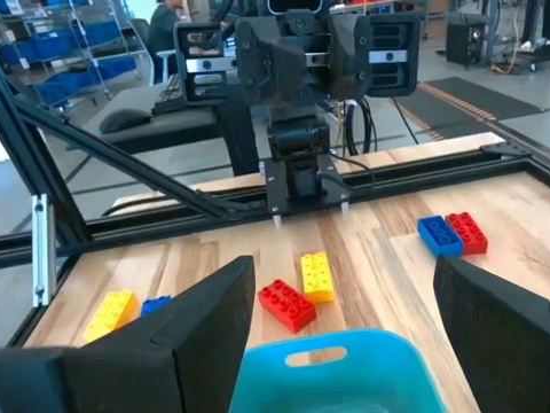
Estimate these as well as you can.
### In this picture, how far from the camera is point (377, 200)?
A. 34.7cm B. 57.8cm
B.

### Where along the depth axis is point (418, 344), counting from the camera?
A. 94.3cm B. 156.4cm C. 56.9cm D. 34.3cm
D.

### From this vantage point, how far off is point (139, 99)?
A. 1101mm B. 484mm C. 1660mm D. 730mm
A.

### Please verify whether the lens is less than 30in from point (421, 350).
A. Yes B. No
A.

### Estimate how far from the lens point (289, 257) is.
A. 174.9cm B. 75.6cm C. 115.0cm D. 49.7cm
D.

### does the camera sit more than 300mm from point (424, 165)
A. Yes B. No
A.

